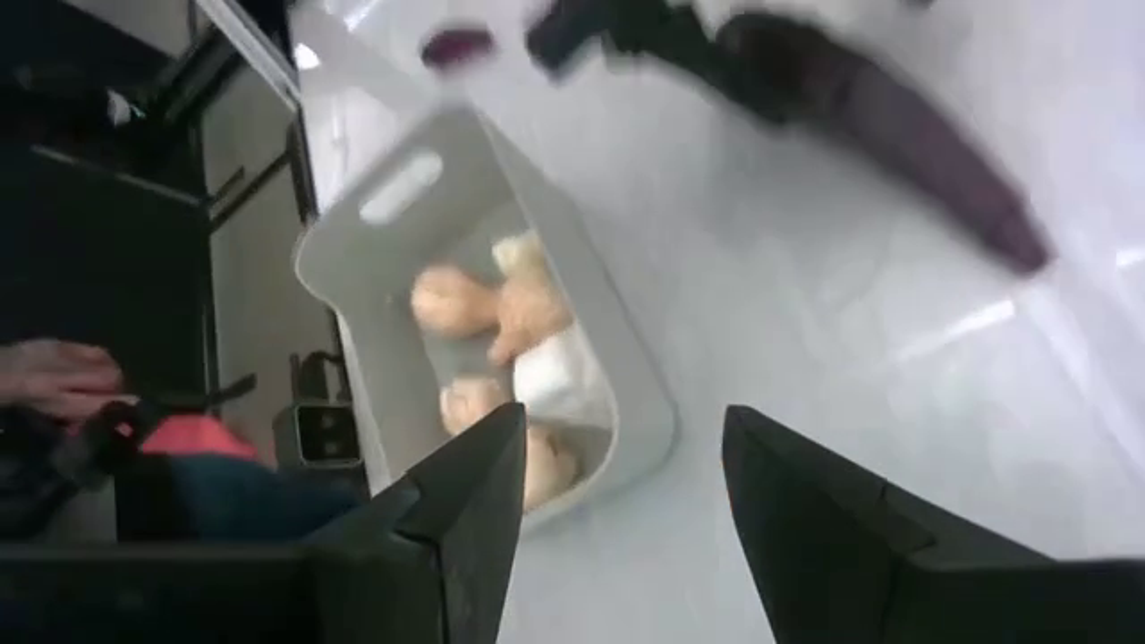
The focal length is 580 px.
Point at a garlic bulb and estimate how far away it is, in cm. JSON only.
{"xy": [451, 301], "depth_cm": 31.5}
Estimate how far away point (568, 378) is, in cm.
24.8
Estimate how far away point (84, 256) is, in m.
1.931
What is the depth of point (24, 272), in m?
1.780
